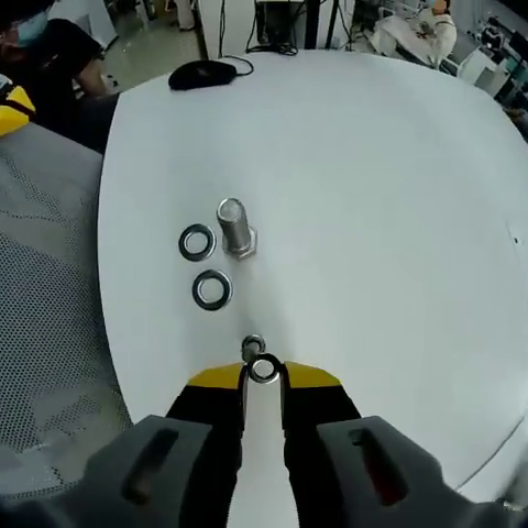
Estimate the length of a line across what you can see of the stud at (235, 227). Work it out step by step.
True size: about 2.1 cm
Opposite edges: (222, 234), (248, 222)
Apparent size = sqrt((248 - 222)^2 + (234 - 222)^2) = 29 px
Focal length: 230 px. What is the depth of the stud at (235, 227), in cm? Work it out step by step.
Distance = focal length * true size / apparent size = 230 * 2.1 / 29 = 16.7 cm
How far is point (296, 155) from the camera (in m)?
0.236
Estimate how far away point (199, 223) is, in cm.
21.8
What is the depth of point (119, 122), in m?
0.278
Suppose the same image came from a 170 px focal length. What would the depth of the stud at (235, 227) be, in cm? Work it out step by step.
Distance = focal length * true size / apparent size = 170 * 2.1 / 29 = 12.3 cm
